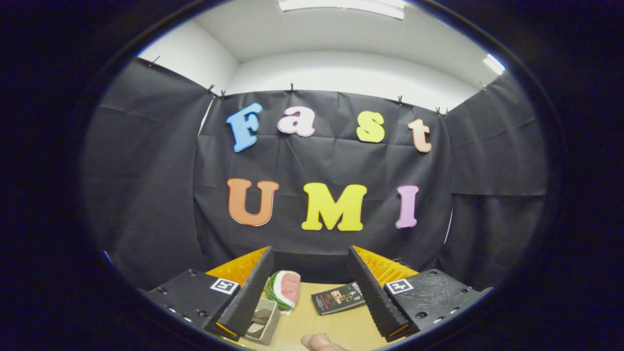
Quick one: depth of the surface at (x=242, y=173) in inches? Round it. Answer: 36 inches
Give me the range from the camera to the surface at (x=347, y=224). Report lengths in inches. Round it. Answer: 33 inches
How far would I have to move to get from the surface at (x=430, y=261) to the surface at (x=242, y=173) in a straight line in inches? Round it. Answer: 61 inches
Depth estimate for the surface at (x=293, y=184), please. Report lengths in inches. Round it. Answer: 35 inches
